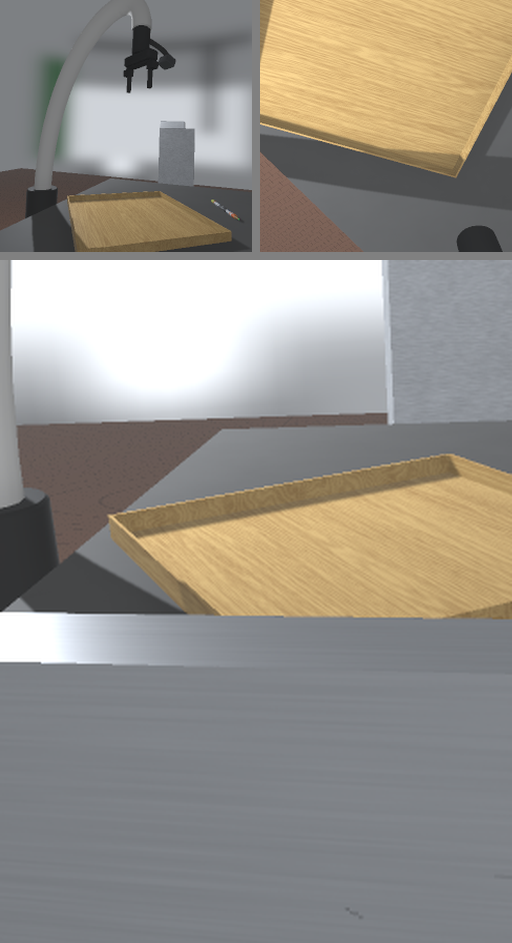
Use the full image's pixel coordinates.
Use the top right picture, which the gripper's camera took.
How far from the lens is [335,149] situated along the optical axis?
45.6cm

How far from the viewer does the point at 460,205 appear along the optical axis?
51.2 centimetres

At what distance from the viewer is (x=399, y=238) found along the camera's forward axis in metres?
0.54

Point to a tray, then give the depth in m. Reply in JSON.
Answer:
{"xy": [382, 20], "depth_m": 0.369}

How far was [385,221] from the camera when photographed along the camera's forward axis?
522mm

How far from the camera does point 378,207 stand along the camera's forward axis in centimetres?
50.8

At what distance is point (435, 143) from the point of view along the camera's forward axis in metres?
0.45

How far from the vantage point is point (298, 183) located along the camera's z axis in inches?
18.94

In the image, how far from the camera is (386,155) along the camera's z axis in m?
0.45
